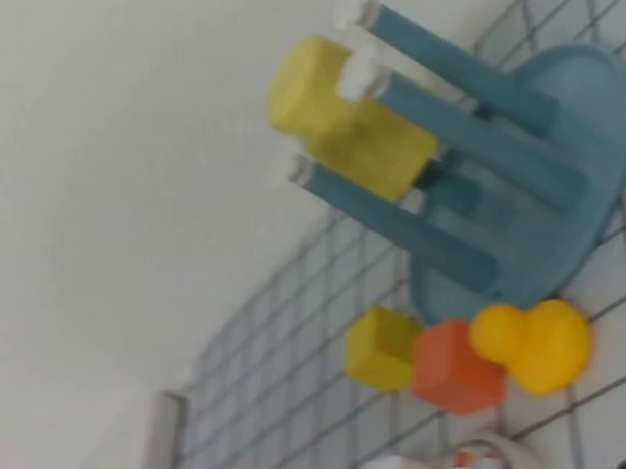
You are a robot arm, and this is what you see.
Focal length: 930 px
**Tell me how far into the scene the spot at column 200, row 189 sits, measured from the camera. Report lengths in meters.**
0.687m from the camera.

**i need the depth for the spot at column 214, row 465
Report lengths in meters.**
That's 0.684m.

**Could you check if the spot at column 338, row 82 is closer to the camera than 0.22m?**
no

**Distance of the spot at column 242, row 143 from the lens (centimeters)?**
Maybe 65.5cm.

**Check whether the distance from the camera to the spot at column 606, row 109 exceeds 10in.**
yes

